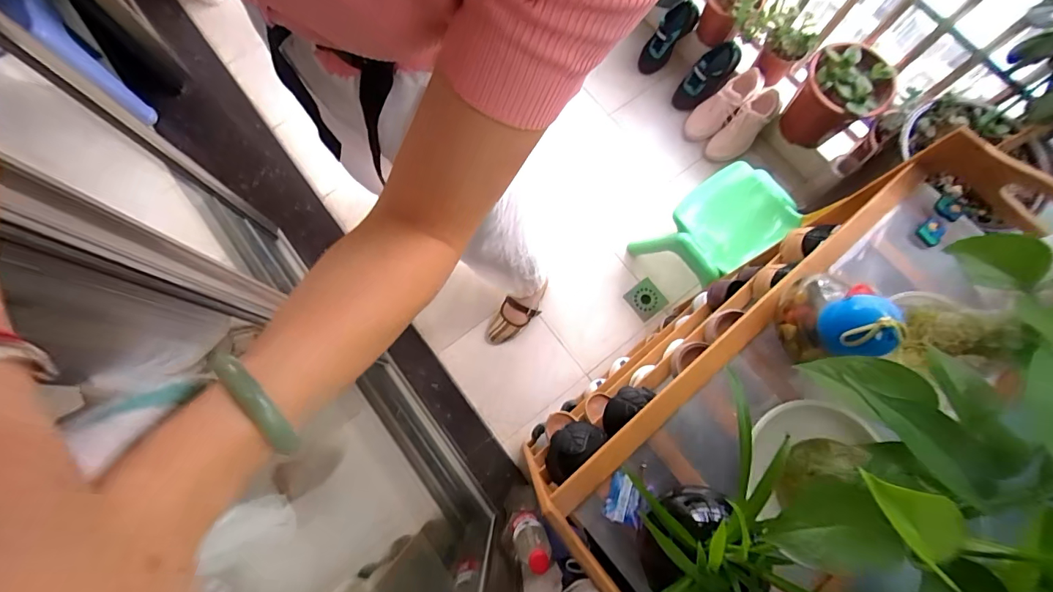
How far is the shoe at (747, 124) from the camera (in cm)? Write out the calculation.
Edges: (777, 90), (711, 161)
True span parallel to the image plane ≈ 29.4 cm
Span in pixels = √((777 − 711)² + (161 − 90)²) = 97 px
Focal length ≈ 440 px
Depth = focal length × true span / span in pixels = 440 × 29.4 / 97 = 133.4 cm
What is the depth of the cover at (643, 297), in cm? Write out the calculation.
Edges: (634, 285), (657, 313)
True span parallel to the image plane ≈ 10.5 cm
Span in pixels = √((657 − 634)² + (313 − 285)²) = 36 px
Depth = focal length × true span / span in pixels = 440 × 10.5 / 36 = 128.3 cm
